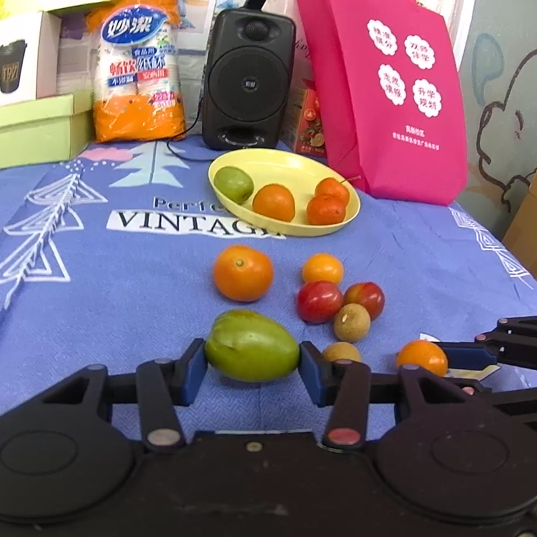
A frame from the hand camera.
depth reading for the pink bag at <391, 107>: 39.1 cm
the orange at <242, 271> breadth: 4.1 cm
3D distance between the black speaker at <251, 49> and the green fruit at <246, 345>: 41.1 cm
the green fruit at <246, 345> grasp width: 4.4 cm
farther item, the green fruit at <246, 345> vs the black speaker at <251, 49>: the black speaker
